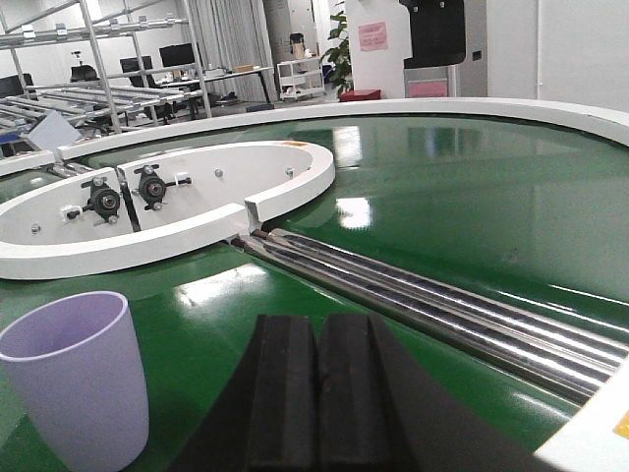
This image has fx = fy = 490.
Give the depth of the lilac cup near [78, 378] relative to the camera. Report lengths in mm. About 287 mm.
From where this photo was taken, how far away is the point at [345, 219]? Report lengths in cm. About 68.5 cm.
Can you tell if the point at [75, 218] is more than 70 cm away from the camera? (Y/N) Y.
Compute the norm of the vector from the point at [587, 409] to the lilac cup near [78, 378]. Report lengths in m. About 0.281 m.
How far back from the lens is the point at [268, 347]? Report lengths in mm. About 101 mm.
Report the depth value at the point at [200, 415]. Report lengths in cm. About 35.4 cm.
